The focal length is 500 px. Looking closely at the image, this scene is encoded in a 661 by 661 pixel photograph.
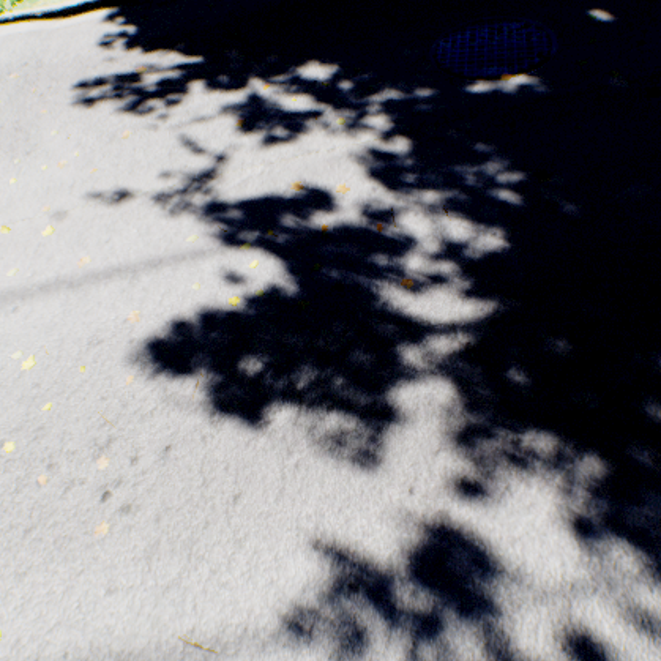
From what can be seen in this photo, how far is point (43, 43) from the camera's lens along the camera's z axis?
269 inches

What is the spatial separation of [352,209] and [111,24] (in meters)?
5.23

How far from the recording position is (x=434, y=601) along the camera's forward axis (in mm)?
2337

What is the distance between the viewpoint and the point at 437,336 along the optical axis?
318 cm

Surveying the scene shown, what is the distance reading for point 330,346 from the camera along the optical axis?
327 cm

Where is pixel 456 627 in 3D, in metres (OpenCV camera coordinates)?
(0.58, 1.36, 2.26)

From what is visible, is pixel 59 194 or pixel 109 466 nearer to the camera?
pixel 109 466

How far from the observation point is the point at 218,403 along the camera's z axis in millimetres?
3157

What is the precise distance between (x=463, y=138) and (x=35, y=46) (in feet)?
19.7

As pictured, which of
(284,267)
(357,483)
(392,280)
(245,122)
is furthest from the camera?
(245,122)

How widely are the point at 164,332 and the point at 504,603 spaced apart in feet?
8.71

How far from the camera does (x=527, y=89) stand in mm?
4514

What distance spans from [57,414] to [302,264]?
1951 mm

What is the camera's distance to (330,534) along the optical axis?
2591mm

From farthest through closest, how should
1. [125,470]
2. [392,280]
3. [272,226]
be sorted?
[272,226] > [392,280] > [125,470]

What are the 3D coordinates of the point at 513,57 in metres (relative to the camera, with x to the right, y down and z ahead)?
(1.71, -2.55, 4.83)

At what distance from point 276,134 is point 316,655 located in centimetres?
413

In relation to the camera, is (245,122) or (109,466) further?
(245,122)

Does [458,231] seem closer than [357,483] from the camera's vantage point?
No

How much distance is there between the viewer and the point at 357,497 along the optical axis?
8.78ft

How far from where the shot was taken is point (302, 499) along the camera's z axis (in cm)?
272

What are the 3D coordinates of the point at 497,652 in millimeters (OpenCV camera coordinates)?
(738, 1421, 2186)

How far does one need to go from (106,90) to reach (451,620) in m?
6.18
